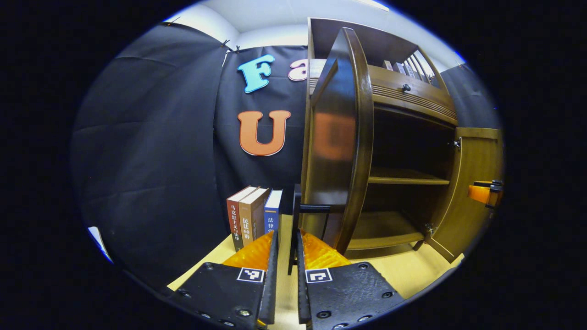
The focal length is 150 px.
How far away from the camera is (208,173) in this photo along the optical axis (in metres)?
0.722

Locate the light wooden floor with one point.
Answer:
(412,275)

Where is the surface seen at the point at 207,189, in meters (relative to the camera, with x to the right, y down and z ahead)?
(-0.476, 0.151, 0.713)

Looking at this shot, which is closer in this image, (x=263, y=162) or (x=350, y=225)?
(x=350, y=225)

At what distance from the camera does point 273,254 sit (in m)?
0.090

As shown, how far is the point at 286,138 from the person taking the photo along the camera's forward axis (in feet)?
2.523

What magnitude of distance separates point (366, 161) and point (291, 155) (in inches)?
26.85

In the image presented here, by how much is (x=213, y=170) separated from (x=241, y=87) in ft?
1.974

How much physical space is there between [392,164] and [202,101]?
3.462ft

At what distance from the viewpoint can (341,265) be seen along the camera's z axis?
0.071 meters

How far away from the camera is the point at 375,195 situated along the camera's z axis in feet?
2.145

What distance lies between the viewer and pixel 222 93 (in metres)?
0.716

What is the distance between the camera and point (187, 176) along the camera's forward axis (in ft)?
1.950

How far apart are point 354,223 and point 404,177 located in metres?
0.389

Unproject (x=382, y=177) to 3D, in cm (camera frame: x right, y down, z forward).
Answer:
(25.0, 3.6, 35.2)

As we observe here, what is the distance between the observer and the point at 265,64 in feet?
2.377

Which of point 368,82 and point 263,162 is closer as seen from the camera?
point 368,82

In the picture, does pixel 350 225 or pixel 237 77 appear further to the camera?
pixel 237 77
